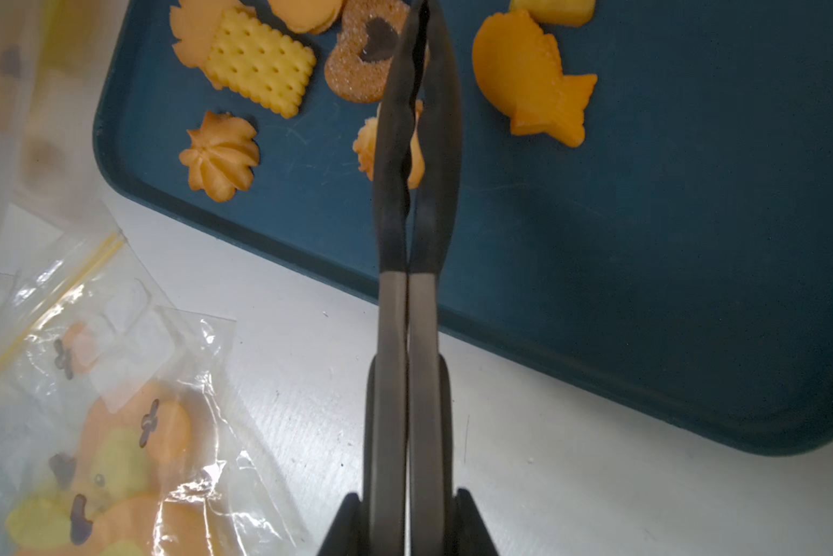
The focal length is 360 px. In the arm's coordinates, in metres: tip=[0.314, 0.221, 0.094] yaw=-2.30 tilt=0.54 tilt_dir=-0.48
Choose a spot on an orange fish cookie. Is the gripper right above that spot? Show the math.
Orange fish cookie: pixel (516, 57)
Spot straight below the gripper: (401, 515)
Offset right in the image ≈ 0.041 m
Offset up in the image ≈ 0.157 m
Image right, in the arm's axes = (cos(yaw), sin(yaw)) = (cos(-2.30), sin(-2.30)) = (-0.666, -0.746)
Image up, in the arm's axes = (-sin(yaw), cos(yaw)) = (0.746, -0.666)
Move = offset right · image right + offset up · image up = 0.041 · (-0.666, -0.746) + 0.157 · (0.746, -0.666) = (0.090, -0.135) m
New position = tip + move = (0.314, 0.221) + (0.090, -0.135) = (0.404, 0.086) m
Distance to move = √(0.090² + (-0.135)²) = 0.162 m
Lined up (within 0.02 m)? 0.162 ≥ 0.02, so no
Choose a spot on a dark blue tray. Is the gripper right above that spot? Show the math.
Dark blue tray: pixel (680, 264)
Spot straight below the gripper: (401, 515)
Offset right in the image ≈ 0.113 m
Offset up in the image ≈ 0.074 m
Image right, in the arm's axes = (cos(yaw), sin(yaw)) = (cos(-2.30), sin(-2.30)) = (-0.666, -0.746)
Image up, in the arm's axes = (-sin(yaw), cos(yaw)) = (0.746, -0.666)
Move = offset right · image right + offset up · image up = 0.113 · (-0.666, -0.746) + 0.074 · (0.746, -0.666) = (-0.020, -0.134) m
New position = tip + move = (0.314, 0.221) + (-0.020, -0.134) = (0.294, 0.087) m
Distance to move = √((-0.020)² + (-0.134)²) = 0.135 m
Lined up (within 0.02 m)? 0.135 ≥ 0.02, so no
